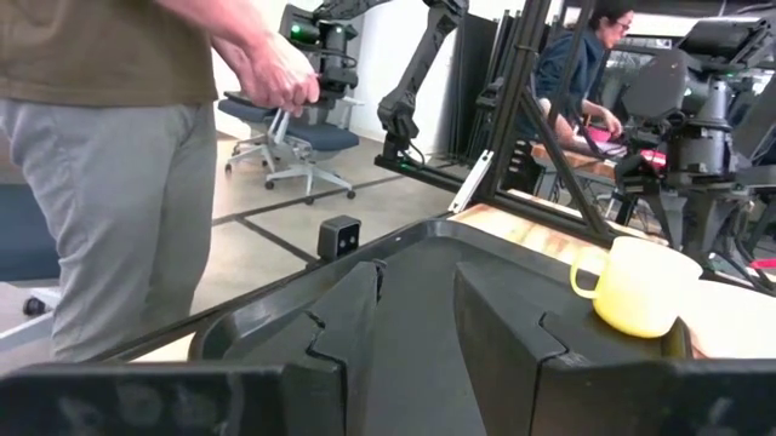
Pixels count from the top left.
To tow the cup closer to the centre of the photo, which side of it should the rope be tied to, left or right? Left.
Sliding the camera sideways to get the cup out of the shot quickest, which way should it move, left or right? Left.
